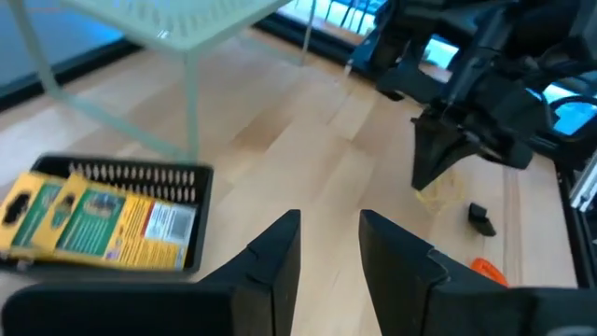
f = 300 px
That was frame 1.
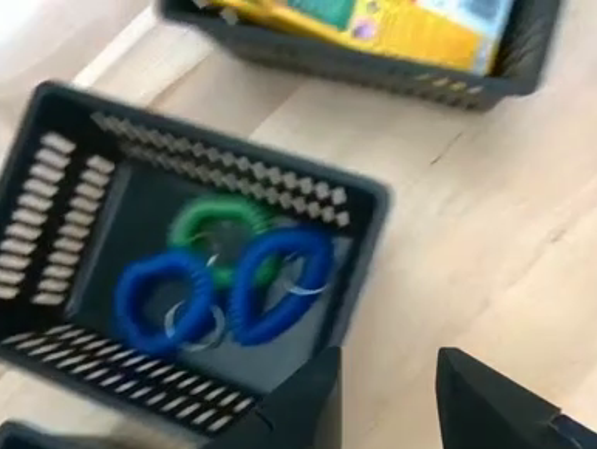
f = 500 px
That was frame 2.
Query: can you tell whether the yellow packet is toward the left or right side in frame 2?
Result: Right.
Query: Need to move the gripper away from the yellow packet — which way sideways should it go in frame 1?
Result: Right.
